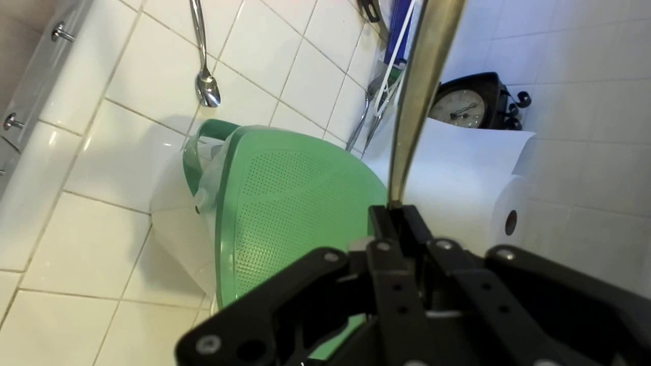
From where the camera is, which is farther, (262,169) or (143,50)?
(143,50)

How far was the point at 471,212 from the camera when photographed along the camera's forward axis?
23.16 inches

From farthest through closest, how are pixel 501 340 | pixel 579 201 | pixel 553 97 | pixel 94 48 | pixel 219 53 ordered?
pixel 553 97, pixel 579 201, pixel 219 53, pixel 94 48, pixel 501 340

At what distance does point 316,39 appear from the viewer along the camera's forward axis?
61.8 cm

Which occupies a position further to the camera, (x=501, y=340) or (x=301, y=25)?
(x=301, y=25)

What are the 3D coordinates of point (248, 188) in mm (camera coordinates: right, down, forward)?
(-64, 2, 301)

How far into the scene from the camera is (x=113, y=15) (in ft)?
1.365

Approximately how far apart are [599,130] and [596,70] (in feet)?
0.397

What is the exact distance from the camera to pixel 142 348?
499 millimetres

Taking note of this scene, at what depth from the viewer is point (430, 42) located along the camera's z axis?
0.416 feet

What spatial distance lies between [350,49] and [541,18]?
1.391 ft

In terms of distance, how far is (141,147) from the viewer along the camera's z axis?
45.8 centimetres

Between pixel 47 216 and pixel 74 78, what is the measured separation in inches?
5.97

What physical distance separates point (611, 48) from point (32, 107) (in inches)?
34.84

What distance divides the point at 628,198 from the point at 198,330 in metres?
0.717

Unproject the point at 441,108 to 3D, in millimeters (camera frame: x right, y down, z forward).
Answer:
(246, -168, 810)

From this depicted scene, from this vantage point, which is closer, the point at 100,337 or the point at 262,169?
the point at 262,169

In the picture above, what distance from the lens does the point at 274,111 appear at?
58.3 centimetres

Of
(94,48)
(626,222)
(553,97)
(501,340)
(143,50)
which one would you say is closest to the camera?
(501,340)

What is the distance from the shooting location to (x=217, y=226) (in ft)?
0.937

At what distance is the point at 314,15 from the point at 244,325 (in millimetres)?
605

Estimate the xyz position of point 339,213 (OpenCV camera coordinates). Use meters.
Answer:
(0.011, 0.027, 0.358)

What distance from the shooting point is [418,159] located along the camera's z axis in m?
0.683
